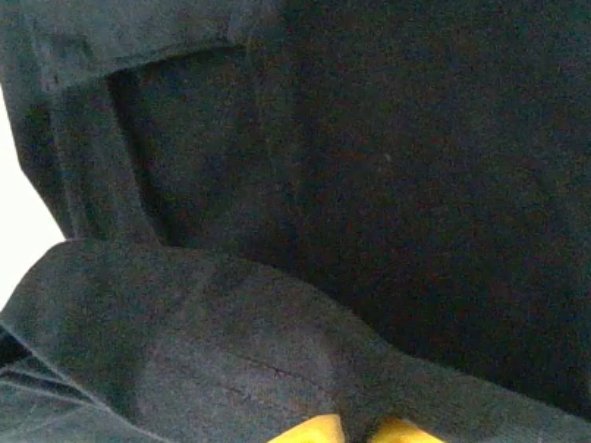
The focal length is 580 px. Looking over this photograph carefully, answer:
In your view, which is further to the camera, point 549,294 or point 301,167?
point 301,167

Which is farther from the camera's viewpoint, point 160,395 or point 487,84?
point 487,84

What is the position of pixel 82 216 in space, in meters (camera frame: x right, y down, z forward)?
(-0.102, -0.002, 0.288)

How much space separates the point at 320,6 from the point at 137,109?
10.2 centimetres

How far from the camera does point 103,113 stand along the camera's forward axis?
26.3cm

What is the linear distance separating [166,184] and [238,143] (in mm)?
45

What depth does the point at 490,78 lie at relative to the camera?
166mm

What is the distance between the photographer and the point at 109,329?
0.15m

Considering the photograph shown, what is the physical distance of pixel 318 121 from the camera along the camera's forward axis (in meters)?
0.20

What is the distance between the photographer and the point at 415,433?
0.269 feet

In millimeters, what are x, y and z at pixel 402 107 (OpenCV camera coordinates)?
(34, -36, 183)

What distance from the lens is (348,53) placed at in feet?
0.62

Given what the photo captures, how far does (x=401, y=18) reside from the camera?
17.5 cm

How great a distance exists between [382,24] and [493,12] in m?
0.04

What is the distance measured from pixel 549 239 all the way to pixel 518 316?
0.092 feet

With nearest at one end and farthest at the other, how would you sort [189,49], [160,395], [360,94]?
1. [160,395]
2. [360,94]
3. [189,49]

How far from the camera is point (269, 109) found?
0.21 meters

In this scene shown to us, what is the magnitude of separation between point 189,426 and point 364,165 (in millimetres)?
100

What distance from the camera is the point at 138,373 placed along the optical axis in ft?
0.48

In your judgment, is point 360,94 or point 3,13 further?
point 3,13

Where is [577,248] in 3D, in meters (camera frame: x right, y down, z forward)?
(0.084, 0.008, 0.164)

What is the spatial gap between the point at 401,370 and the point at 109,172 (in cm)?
19.6

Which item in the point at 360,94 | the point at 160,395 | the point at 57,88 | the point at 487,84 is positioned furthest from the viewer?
the point at 57,88
